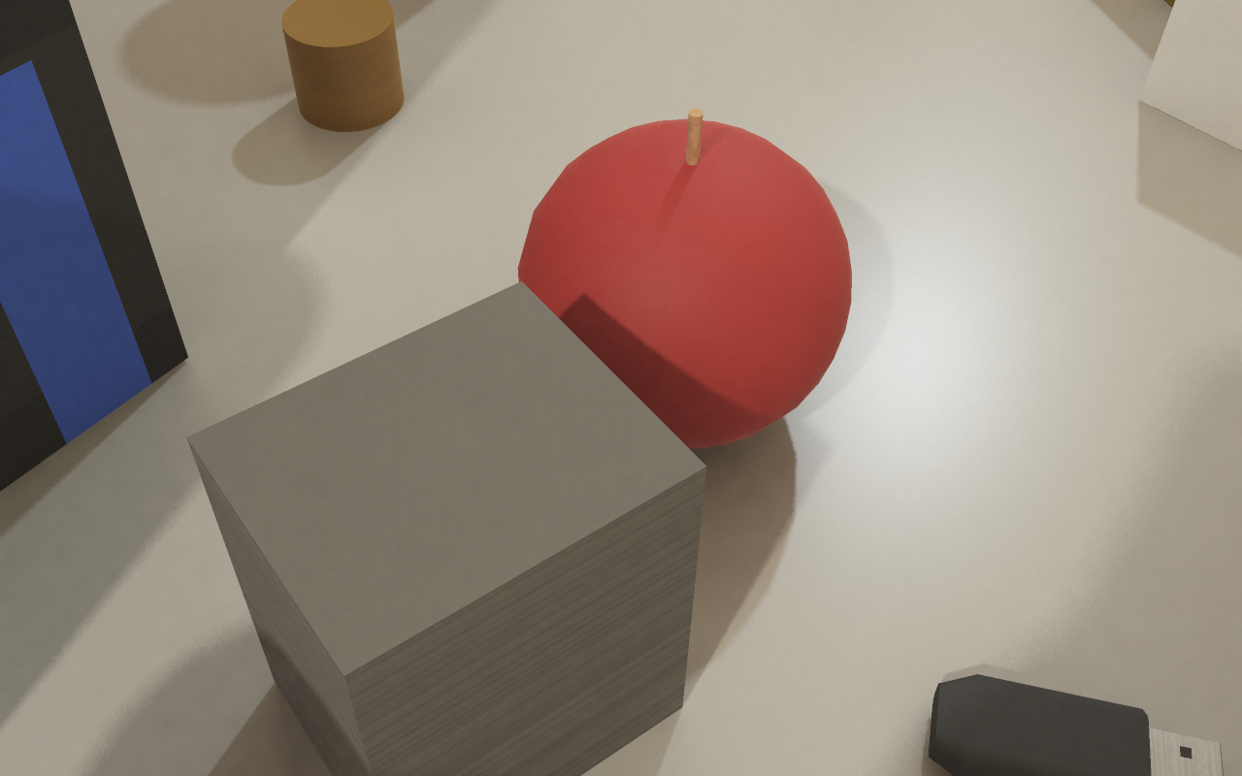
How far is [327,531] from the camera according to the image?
16.1 centimetres

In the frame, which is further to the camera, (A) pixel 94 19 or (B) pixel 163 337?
(A) pixel 94 19

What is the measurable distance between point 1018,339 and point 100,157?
0.190 metres

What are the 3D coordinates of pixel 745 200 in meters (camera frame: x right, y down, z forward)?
(0.022, -0.032, 0.220)

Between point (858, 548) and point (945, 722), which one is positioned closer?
point (945, 722)

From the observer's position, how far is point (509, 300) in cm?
19.1

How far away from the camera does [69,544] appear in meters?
0.238

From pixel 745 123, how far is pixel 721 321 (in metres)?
0.131

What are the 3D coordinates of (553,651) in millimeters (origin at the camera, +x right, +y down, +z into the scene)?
(-9, 36, 175)

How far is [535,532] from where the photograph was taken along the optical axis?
0.162 meters

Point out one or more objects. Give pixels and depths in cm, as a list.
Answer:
- cylinder (343, 62): 31.2 cm

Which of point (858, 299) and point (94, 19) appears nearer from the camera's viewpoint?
point (858, 299)

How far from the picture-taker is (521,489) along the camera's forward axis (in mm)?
167

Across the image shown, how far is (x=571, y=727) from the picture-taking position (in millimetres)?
194

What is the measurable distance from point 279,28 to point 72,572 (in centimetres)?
18.5

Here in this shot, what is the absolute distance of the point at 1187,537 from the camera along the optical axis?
24.3 centimetres

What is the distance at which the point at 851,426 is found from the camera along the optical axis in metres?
0.261

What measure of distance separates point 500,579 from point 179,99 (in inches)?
9.01
